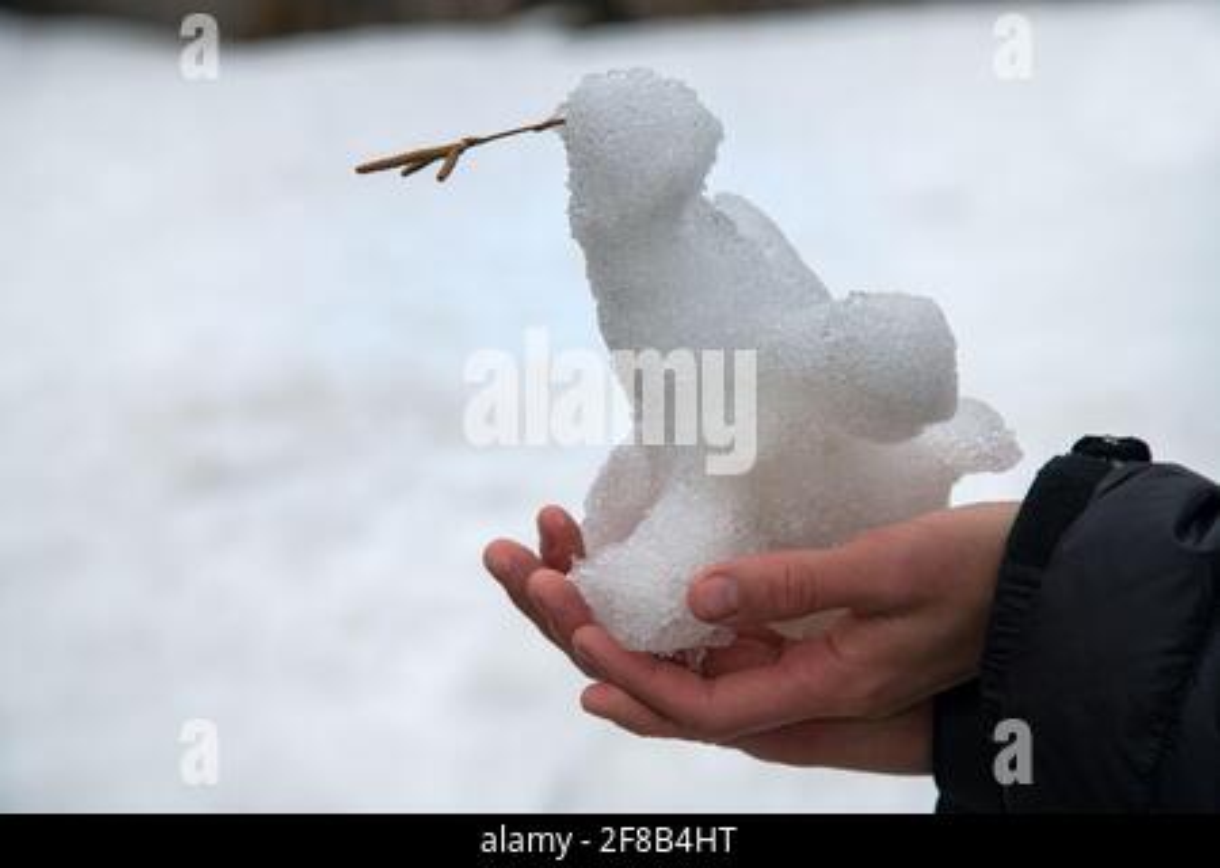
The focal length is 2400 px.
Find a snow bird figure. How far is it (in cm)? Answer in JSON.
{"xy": [803, 348], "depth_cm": 75.5}
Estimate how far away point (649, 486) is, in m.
0.82
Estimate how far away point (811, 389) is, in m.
0.76
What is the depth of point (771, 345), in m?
0.77
